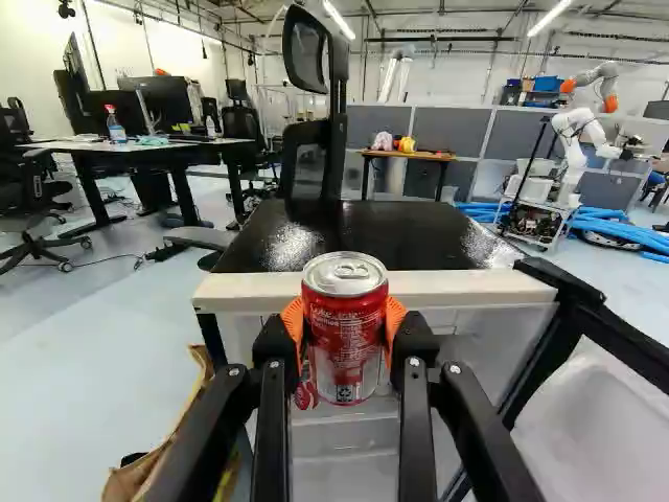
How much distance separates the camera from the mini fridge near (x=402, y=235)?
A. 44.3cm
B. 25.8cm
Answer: A
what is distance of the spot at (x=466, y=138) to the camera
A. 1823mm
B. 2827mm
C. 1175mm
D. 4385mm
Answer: B
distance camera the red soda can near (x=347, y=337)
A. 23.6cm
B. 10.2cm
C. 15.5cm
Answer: C
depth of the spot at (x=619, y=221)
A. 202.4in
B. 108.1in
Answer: B
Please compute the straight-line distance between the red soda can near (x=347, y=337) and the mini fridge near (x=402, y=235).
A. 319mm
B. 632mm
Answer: A
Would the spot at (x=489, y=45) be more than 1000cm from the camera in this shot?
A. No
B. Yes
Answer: A
